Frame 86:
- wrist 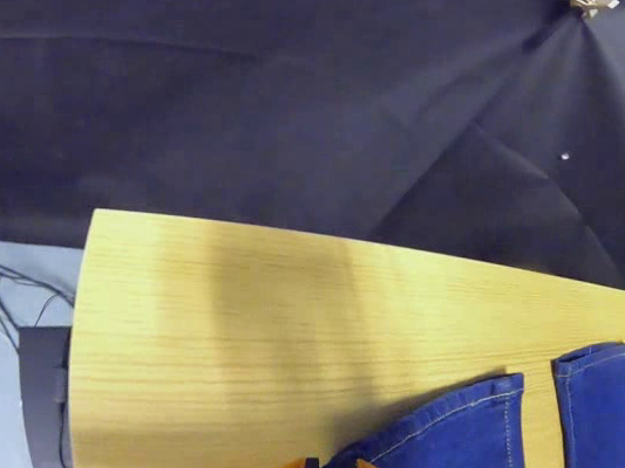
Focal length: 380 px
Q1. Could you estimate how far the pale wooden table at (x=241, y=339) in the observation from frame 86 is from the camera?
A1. approximately 18.8 centimetres

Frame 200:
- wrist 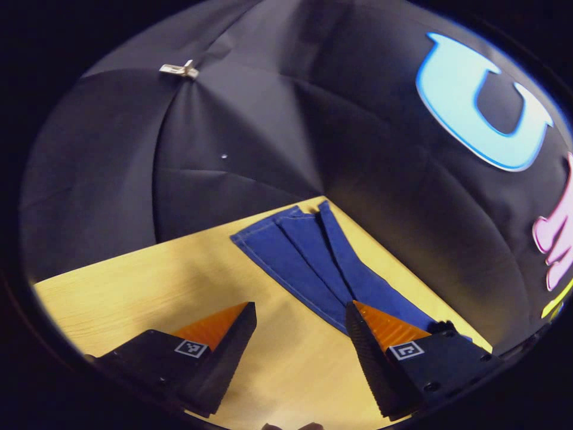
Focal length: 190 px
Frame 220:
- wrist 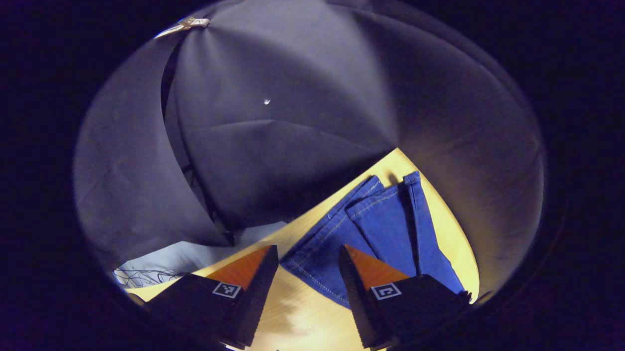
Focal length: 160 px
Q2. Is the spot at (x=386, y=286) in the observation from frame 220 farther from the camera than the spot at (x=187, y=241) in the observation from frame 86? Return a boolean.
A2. false

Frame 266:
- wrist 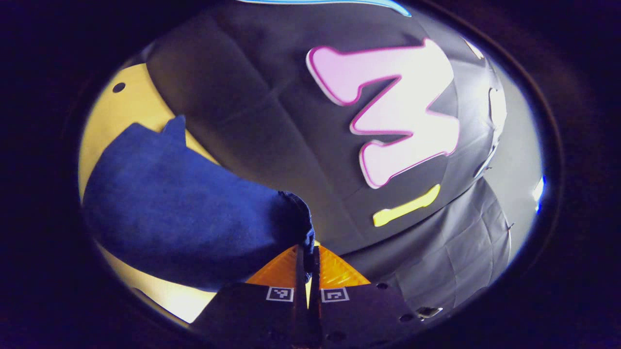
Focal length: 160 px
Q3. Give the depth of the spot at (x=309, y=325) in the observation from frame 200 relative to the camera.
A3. approximately 22.2 centimetres

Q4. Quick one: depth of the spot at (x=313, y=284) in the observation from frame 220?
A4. approximately 13.7 centimetres

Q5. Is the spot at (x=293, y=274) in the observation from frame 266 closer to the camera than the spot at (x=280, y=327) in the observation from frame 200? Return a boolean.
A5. true

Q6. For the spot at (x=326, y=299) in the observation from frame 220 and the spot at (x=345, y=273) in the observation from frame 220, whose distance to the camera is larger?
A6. the spot at (x=326, y=299) in the observation from frame 220

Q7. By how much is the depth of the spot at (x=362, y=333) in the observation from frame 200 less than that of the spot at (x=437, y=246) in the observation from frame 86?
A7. 51.1 centimetres

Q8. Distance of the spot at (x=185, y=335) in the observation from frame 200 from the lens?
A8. approximately 7.7 centimetres

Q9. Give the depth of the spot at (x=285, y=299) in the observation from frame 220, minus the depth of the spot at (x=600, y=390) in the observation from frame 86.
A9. -10.9 centimetres

